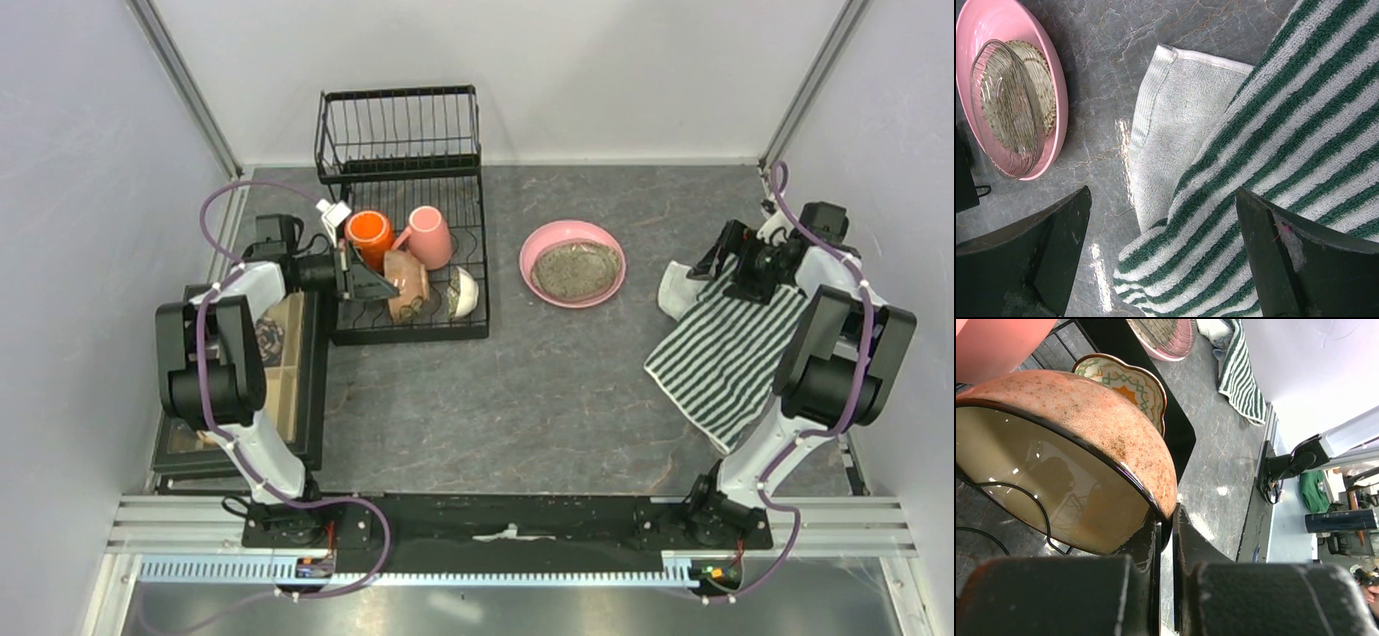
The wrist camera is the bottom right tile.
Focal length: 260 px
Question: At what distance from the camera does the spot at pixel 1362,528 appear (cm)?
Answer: 83.8cm

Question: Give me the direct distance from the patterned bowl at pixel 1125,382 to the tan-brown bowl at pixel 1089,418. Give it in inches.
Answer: 5.5in

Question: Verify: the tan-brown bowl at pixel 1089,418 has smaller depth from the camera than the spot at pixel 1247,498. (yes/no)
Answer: yes

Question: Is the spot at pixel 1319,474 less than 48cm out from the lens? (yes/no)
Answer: no

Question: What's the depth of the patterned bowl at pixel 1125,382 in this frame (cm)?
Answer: 22.1cm

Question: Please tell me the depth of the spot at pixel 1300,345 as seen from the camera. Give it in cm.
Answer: 73.1cm

